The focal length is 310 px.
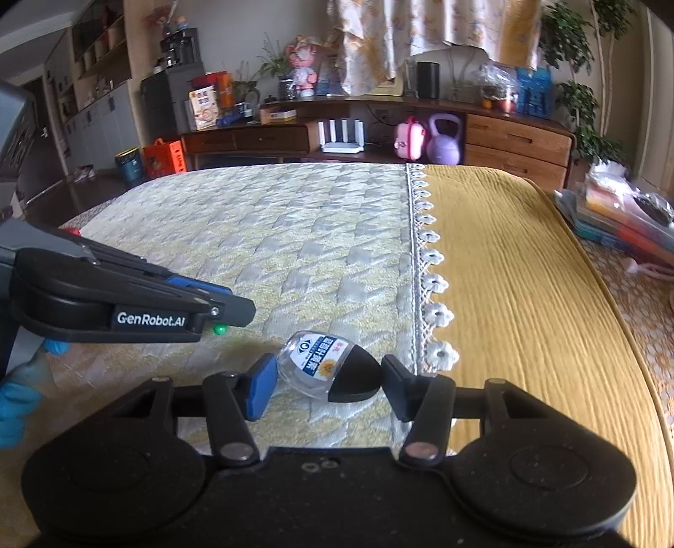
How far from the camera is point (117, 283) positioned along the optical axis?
9.3 cm

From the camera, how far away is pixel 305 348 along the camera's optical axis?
0.143m

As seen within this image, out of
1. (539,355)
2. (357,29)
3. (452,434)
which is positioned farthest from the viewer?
(357,29)

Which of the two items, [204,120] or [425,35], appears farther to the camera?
[204,120]

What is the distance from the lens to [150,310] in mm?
99

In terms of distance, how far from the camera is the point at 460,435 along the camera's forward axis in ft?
0.446

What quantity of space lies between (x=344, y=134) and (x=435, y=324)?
173.4 cm

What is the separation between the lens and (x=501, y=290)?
0.218 metres

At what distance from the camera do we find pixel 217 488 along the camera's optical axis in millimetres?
45

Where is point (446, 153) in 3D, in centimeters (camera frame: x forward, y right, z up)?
(130.8, 54.0, 62.9)

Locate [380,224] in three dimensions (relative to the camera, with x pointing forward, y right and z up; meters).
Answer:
(0.305, 0.049, 0.063)

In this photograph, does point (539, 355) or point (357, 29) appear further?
point (357, 29)

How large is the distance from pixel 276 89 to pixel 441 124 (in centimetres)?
116.3

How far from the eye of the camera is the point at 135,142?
2.343m

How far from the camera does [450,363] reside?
17.2 centimetres

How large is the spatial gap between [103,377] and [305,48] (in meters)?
1.989

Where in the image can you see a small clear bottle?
[314, 362]

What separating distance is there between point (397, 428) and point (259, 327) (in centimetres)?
11.2
